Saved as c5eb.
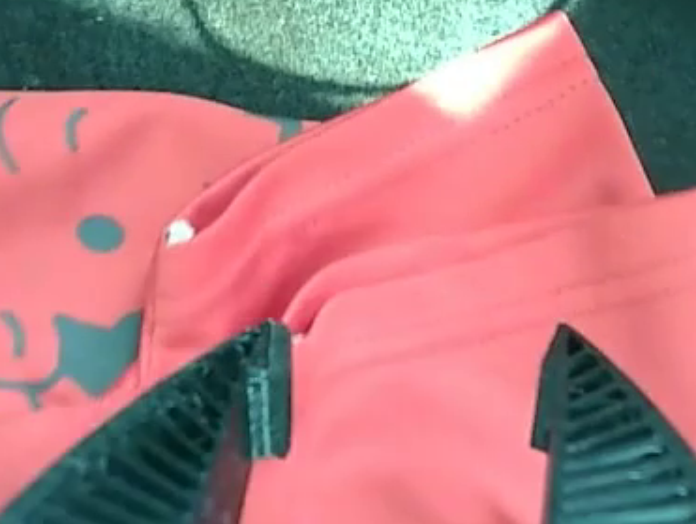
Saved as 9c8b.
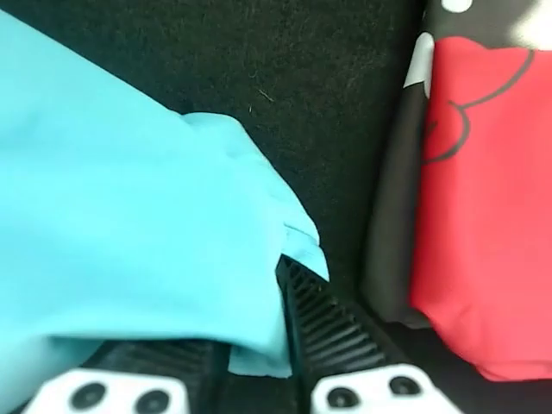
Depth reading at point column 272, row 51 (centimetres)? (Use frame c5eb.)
19.5
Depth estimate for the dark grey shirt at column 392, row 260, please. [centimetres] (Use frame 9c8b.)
16.8
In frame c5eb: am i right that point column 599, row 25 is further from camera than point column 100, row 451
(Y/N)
Y
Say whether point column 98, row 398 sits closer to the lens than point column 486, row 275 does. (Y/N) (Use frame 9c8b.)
Y
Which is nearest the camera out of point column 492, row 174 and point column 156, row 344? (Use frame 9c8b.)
point column 156, row 344
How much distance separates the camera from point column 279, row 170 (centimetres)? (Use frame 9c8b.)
18.1
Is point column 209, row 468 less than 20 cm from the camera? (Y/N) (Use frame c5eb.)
Y
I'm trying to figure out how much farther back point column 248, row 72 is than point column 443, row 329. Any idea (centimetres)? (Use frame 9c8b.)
3.5
